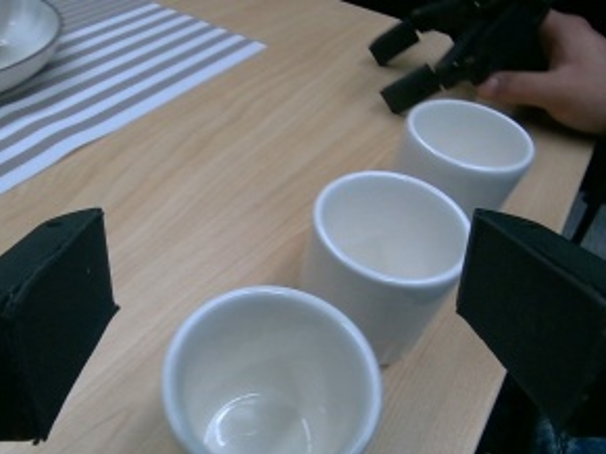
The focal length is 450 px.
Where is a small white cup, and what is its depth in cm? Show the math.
Position in the image: (467, 150)
Edge pixels: (409, 116), (514, 183)
Size in pixels = sqrt((514 - 409)^2 + (183 - 116)^2) = 125 px
Real size ≈ 6.1 cm
Distance = focal length * real size / size in pixels = 450 * 6.1 / 125 = 22.0 cm
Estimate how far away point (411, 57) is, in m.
0.432
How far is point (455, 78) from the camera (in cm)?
32.2
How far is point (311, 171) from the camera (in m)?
0.306
